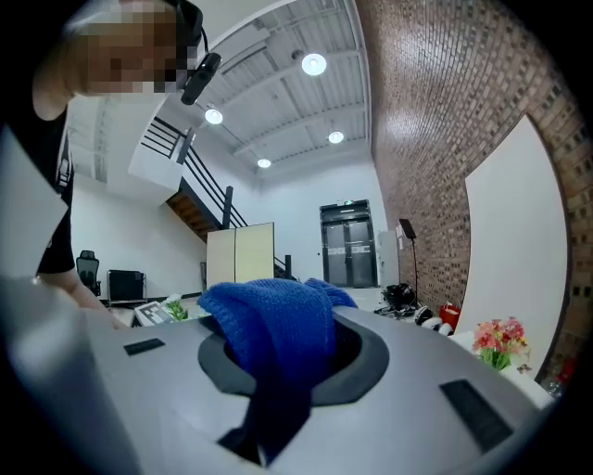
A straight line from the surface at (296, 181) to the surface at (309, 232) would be 2.37 m long.
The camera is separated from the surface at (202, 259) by 3.90 m.
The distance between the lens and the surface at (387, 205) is 4.02 m.
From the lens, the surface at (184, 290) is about 3.18 m away.
